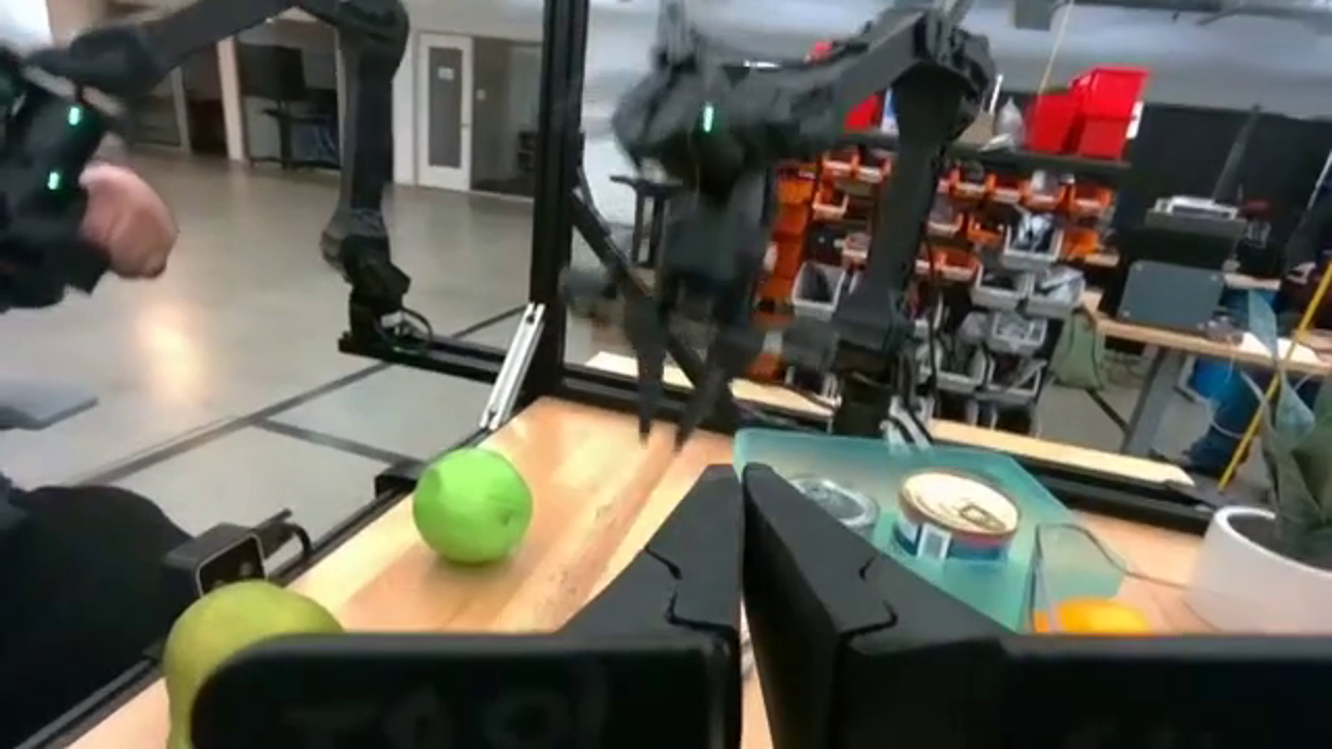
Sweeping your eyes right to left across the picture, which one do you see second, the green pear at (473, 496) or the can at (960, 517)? The green pear.
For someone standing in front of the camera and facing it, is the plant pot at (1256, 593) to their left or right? Left.
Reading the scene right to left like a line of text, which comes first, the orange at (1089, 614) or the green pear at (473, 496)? The orange.
